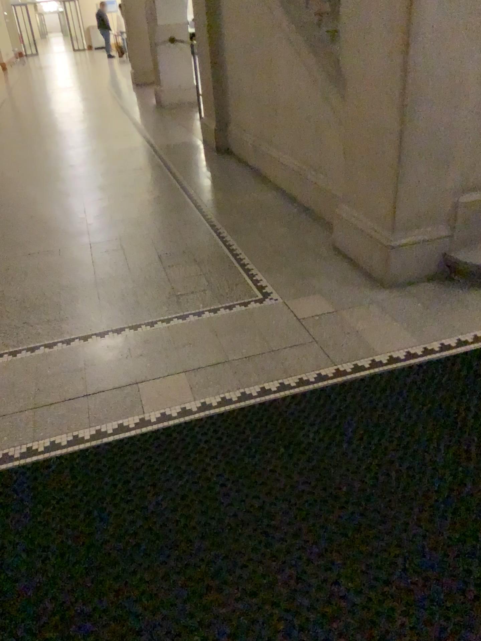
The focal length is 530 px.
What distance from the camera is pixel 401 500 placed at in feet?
5.14

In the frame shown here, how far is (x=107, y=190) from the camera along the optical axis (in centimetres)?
454

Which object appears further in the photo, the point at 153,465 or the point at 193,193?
the point at 193,193

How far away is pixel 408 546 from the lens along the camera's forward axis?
4.73 feet

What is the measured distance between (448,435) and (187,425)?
0.90m

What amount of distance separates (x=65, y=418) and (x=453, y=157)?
6.82 feet

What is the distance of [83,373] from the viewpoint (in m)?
2.25

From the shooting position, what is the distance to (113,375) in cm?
222

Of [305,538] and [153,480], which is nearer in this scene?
[305,538]

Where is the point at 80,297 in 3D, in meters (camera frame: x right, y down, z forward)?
(-0.86, -0.08, 2.86)

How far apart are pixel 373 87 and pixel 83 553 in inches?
88.5

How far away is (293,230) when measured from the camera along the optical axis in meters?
3.48

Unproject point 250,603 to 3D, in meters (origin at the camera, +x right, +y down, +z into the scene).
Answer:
(0.03, 0.73, 1.34)

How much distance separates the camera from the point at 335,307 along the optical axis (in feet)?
8.40

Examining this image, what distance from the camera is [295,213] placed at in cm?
376

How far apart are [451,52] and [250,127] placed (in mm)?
2633

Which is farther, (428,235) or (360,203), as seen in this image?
(360,203)

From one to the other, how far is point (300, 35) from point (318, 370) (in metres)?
2.33

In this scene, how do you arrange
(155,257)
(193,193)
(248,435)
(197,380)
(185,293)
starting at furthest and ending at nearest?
(193,193), (155,257), (185,293), (197,380), (248,435)

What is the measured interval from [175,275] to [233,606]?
1.97 m

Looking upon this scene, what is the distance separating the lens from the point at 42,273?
10.5ft

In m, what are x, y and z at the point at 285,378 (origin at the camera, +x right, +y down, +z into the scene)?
(0.18, 0.26, 2.12)

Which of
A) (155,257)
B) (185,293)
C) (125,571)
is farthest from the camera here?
(155,257)
